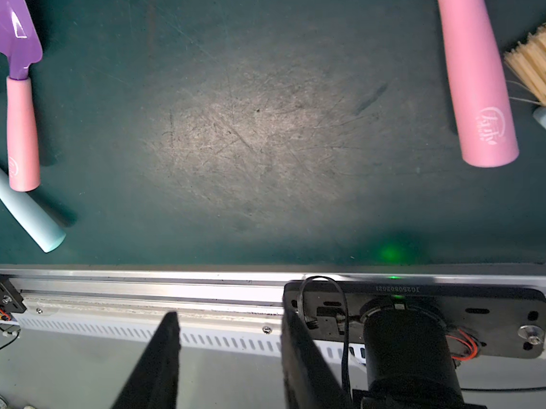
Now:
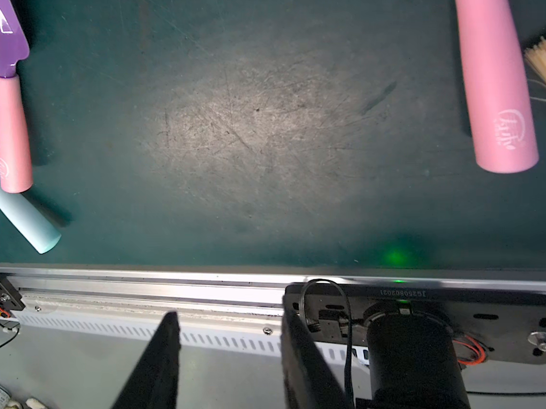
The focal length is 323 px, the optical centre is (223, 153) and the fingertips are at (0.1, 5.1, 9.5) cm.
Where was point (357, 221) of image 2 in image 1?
[353, 218]
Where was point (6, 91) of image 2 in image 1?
[18, 92]
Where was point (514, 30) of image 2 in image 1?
[492, 35]
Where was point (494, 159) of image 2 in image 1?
[477, 154]
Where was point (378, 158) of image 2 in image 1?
[372, 156]
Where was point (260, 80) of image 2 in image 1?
[261, 82]
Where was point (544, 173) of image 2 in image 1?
[526, 168]
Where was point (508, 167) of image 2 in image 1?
[491, 161]
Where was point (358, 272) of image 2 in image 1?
[355, 269]
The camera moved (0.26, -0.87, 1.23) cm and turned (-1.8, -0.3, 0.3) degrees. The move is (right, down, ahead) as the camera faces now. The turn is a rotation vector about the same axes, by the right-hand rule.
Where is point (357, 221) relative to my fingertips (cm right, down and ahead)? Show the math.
In image 1: (353, 218)
Lens distortion: small
Corrected for the turn = (353, 218) rotated by (1.8, 0.3, -0.3) degrees = (355, 207)
Shift in y = 207 - 221 = -14 px
Pixels from centre = 207 - 153 = 54 px
Depth = (focal length × move down - pixels from centre × move ahead) / shift = (323 × (-0.87) - 54 × 1.23) / (-14) = (-281.01 - 66.42) / (-14) = -347.43 / (-14) = 24.8 cm
Right of the camera ≈ 10.3 cm
Down from the camera ≈ 4.9 cm
From the fingertips = (right, down, depth) - fingertips = (10.3, 4.9, 24.8) - (0.1, 5.1, 9.5) = (10.2, -0.2, 15.3) cm
Would the fingertips close on that exact spot? no
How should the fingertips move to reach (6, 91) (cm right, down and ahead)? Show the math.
In image 1: (18, 92)
Lens distortion: small
Corrected for the turn = (18, 92) rotated by (1.8, 0.3, -0.3) degrees = (19, 83)
Shift in x = 19 - 6 = 13 px
Pixels from centre = 19 - 223 = -204 px
Depth = (focal length × move right - pixels from centre × move ahead) / shift = (323 × 0.26 - (-204) × 1.23) / 13 = (83.98 - (-250.92)) / 13 = 334.9 / 13 = 25.8 cm
Right of the camera ≈ -17.4 cm
Down from the camera ≈ -4.6 cm
From the fingertips = (right, down, depth) - fingertips = (-17.4, -4.6, 25.8) - (0.1, 5.1, 9.5) = (-17.5, -9.7, 16.3) cm
Would the fingertips close on that exact spot? no
